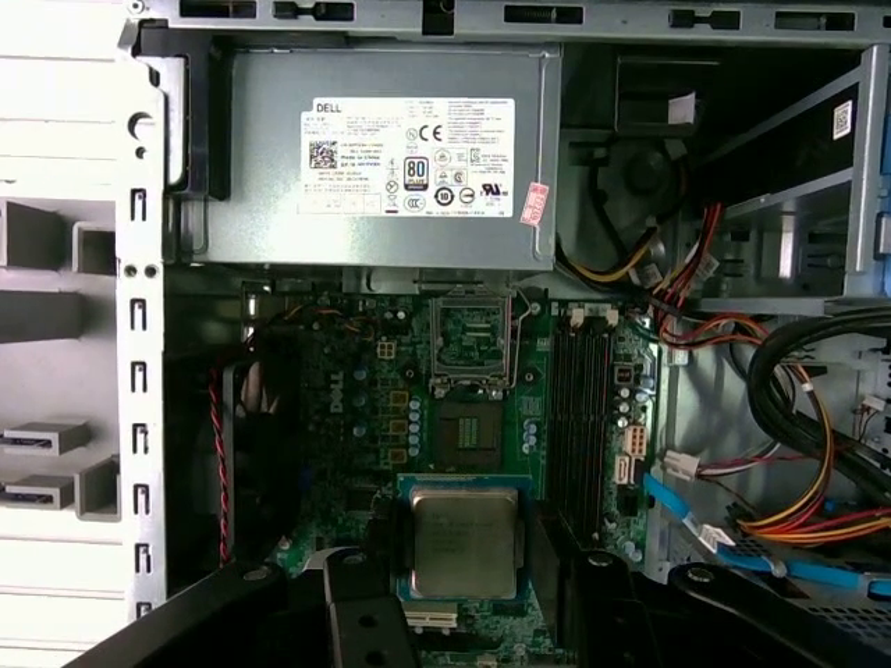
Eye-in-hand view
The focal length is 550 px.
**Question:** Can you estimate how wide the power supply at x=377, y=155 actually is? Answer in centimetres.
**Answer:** 7.8

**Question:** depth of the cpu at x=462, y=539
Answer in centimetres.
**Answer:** 15.4

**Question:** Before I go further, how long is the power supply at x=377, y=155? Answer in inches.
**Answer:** 4.7

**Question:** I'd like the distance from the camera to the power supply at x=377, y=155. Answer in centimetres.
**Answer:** 20.1

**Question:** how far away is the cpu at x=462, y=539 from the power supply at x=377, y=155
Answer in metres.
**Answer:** 0.136

